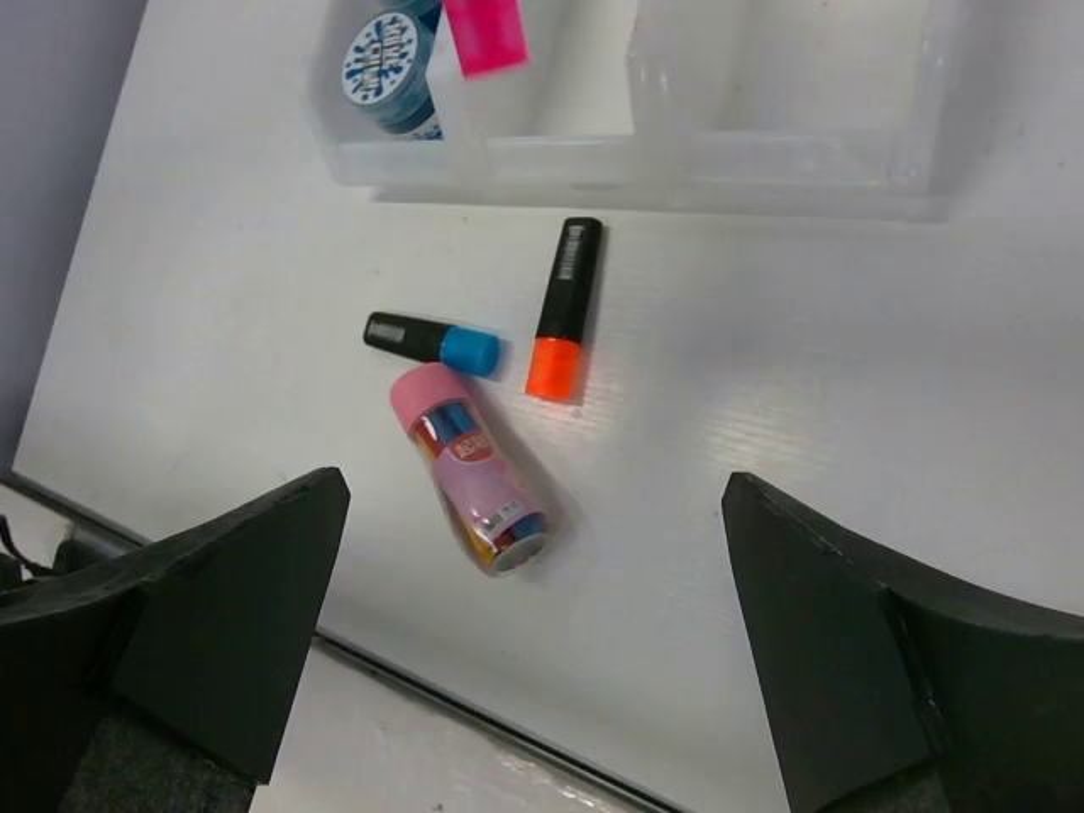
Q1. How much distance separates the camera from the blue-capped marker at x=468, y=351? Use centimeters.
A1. Approx. 39.2 centimeters

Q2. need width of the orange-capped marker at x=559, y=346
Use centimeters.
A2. Approx. 2.5 centimeters

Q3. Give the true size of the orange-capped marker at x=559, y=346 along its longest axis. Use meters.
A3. Approx. 0.103 meters

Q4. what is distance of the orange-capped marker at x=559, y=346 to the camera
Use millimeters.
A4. Approx. 364 millimeters

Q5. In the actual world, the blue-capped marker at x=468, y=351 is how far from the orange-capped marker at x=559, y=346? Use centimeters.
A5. Approx. 6.1 centimeters

